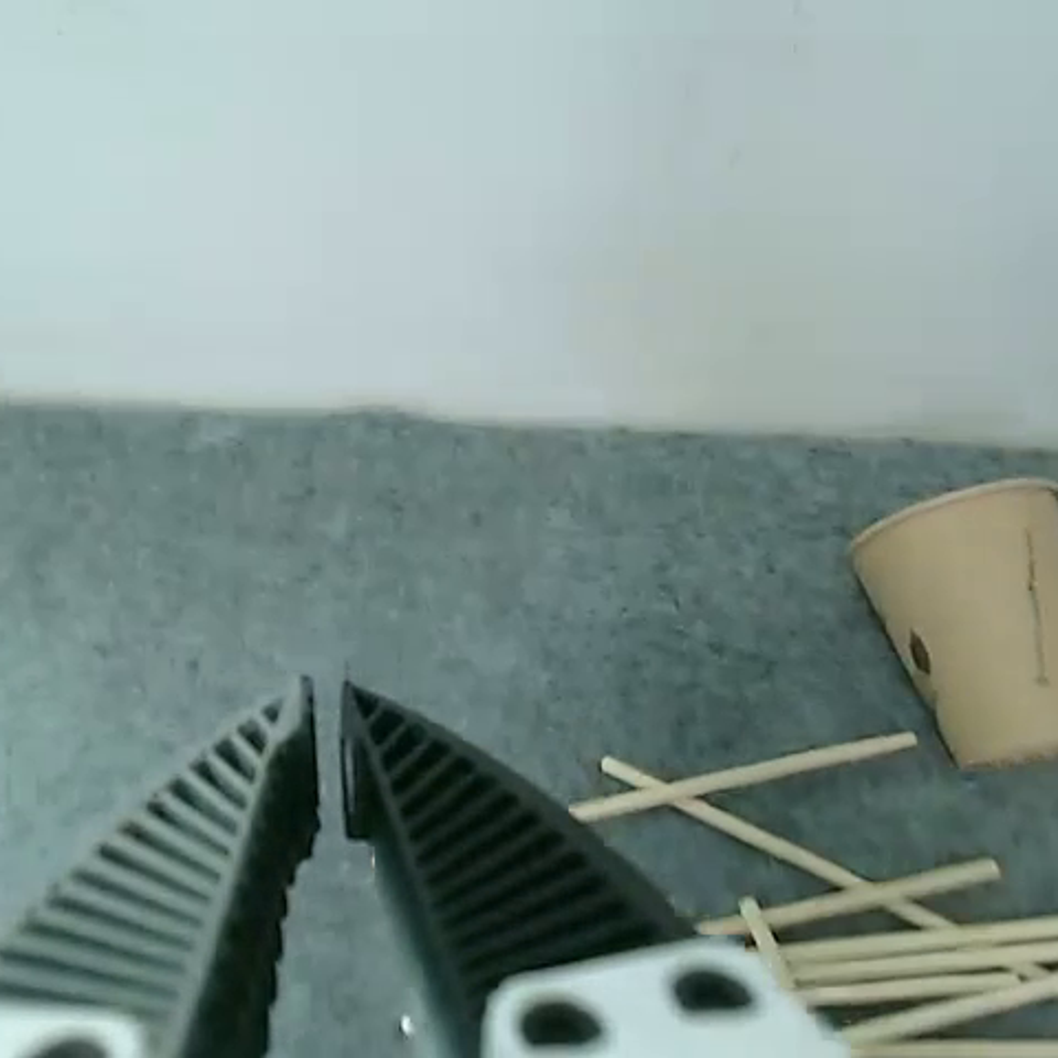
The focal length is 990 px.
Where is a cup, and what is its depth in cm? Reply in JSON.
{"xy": [999, 620], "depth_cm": 32.5}
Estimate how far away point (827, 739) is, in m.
0.364
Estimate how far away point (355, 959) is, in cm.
32.9
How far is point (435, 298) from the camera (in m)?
0.396
